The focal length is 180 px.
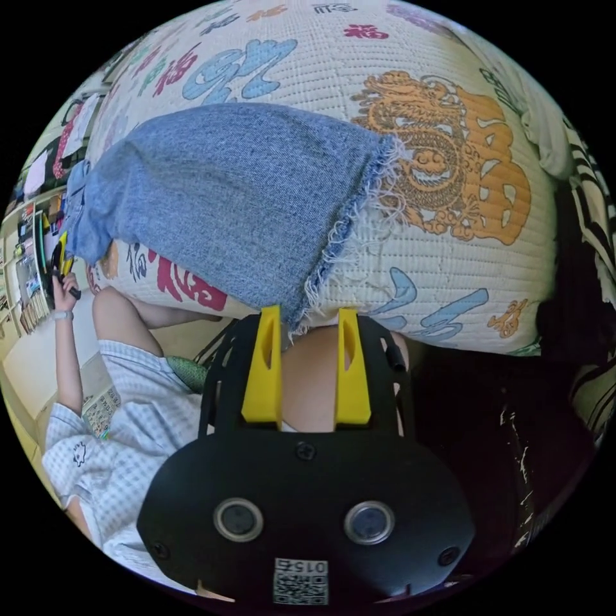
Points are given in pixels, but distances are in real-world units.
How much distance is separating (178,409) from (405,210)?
512 millimetres

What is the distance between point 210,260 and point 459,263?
0.288m

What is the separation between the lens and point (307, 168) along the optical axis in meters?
0.130

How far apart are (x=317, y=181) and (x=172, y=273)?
10.90 inches

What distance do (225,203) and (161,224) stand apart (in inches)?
5.65

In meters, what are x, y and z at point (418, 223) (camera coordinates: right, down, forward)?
(0.102, -0.084, 0.138)

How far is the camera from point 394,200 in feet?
0.441

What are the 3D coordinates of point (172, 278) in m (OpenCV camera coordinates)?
(-0.243, -0.063, 0.264)

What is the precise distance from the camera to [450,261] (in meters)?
0.143

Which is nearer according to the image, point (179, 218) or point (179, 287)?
point (179, 218)

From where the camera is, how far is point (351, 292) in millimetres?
182

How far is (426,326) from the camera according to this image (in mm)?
186

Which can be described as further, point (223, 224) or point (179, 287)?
point (179, 287)

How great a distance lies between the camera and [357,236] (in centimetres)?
15.6

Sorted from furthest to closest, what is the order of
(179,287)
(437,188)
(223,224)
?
(179,287)
(223,224)
(437,188)

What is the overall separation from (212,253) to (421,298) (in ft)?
0.825

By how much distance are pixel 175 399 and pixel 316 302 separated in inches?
16.04

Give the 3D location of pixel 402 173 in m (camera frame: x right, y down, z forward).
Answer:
(0.085, -0.127, 0.121)

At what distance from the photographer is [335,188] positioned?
0.138 meters

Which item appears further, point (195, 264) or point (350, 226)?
point (195, 264)

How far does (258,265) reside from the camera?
0.633ft

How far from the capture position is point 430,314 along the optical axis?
0.575ft

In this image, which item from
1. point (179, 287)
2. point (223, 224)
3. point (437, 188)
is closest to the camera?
point (437, 188)
